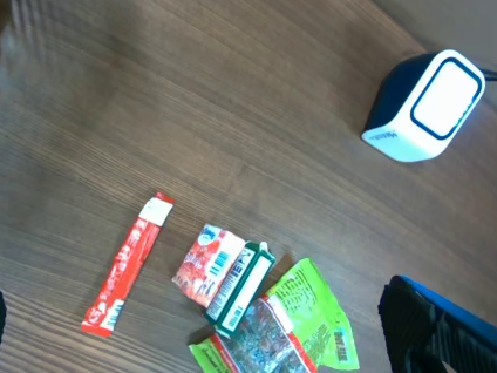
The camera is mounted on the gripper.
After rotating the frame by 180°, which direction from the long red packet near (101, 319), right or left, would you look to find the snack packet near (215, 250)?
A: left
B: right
A
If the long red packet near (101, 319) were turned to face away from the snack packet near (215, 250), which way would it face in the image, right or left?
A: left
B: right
A
